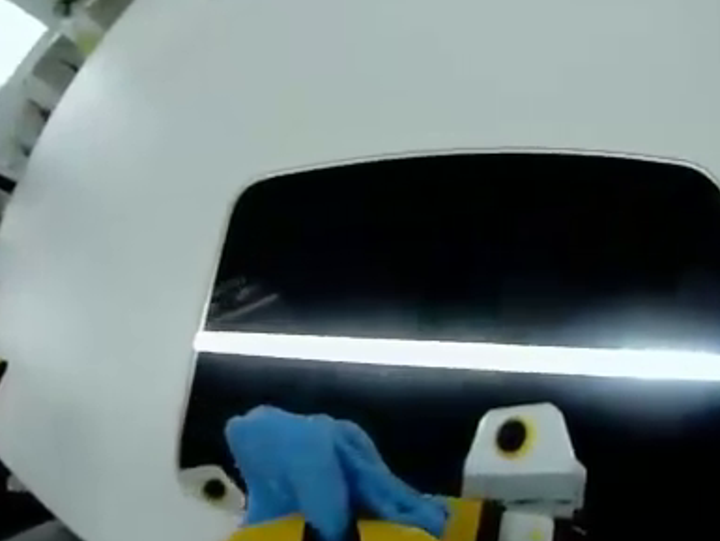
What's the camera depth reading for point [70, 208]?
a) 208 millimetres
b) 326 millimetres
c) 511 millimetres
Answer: b)
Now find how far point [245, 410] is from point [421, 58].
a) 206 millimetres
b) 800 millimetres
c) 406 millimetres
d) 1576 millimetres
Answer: a)
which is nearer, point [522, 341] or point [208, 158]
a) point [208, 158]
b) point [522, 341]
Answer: b)
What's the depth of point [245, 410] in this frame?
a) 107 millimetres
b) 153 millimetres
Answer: b)
